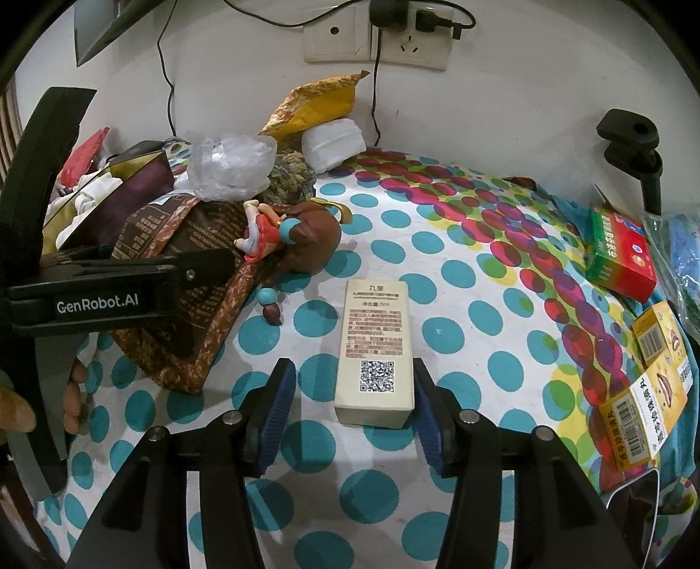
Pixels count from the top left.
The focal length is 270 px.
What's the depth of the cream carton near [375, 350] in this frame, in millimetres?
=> 103 millimetres
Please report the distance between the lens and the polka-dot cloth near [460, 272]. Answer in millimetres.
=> 169 millimetres
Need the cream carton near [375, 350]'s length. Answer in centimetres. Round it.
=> 7 centimetres
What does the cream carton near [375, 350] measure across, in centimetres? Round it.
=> 3 centimetres
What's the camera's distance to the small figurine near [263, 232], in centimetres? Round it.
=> 13 centimetres
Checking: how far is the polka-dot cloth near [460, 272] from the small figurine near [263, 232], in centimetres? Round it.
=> 13 centimetres
